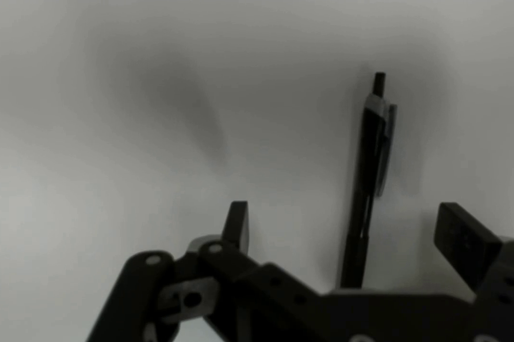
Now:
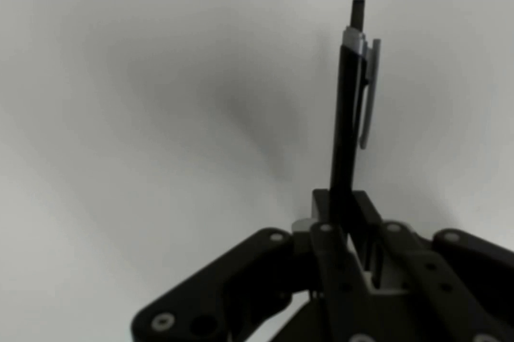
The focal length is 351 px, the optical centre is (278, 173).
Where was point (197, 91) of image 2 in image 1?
[279, 42]
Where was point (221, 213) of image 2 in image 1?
[262, 194]
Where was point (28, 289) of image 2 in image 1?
[12, 227]
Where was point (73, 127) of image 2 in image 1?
[120, 49]
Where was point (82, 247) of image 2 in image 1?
[89, 193]
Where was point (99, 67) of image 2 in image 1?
out of view
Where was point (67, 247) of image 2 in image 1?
[71, 189]
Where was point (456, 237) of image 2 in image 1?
on the gripper
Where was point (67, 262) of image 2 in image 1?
[66, 207]
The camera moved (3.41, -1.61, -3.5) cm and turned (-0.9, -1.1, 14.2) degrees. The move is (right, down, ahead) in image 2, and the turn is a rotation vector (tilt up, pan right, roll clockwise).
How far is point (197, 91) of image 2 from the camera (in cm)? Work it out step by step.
Match in image 1: (279, 42)
Lens distortion: small
Corrected for the turn = (279, 42) rotated by (0.9, 1.1, -14.2) degrees = (253, 39)
Parallax in x = 253 − 197 = 56 px
Pixels from centre = 253 − 278 = -25 px
Depth = (focal length × move right − pixels from centre × move ahead) ÷ parallax = (351 × 3.41 − (-25) × (-3.5)) ÷ 56 = (1196.91 − 87.5) ÷ 56 = 1109.41 ÷ 56 = 19.8 cm
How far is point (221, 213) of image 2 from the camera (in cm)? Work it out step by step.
Match in image 1: (262, 194)
Lens distortion: small
Corrected for the turn = (262, 194) rotated by (0.9, 1.1, -14.2) degrees = (274, 191)
Parallax in x = 274 − 221 = 53 px
Pixels from centre = 274 − 278 = -4 px
Depth = (focal length × move right − pixels from centre × move ahead) ÷ parallax = (351 × 3.41 − (-4) × (-3.5)) ÷ 53 = (1196.91 − 14) ÷ 53 = 1182.91 ÷ 53 = 22.3 cm
